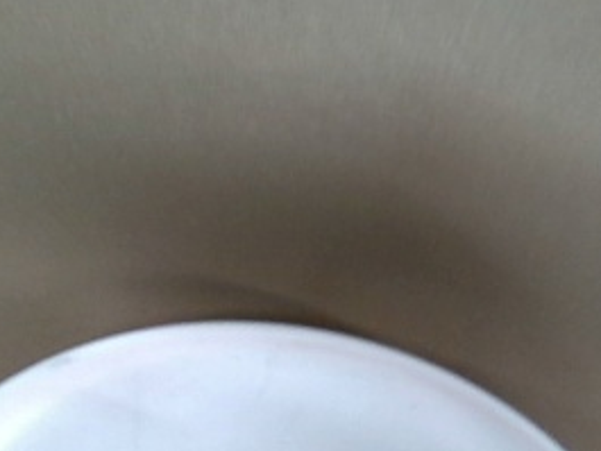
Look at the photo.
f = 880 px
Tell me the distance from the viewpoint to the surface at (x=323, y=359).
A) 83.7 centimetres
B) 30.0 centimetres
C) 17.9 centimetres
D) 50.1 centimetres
C)
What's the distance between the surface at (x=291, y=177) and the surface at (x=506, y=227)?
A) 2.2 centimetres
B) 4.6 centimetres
B)
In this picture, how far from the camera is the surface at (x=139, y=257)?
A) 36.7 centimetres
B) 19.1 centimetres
B)
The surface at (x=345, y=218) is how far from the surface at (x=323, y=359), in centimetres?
3.0 centimetres
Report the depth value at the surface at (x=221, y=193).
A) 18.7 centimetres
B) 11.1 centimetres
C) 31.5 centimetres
A)
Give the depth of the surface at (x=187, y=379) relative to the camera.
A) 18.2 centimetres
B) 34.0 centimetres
A)
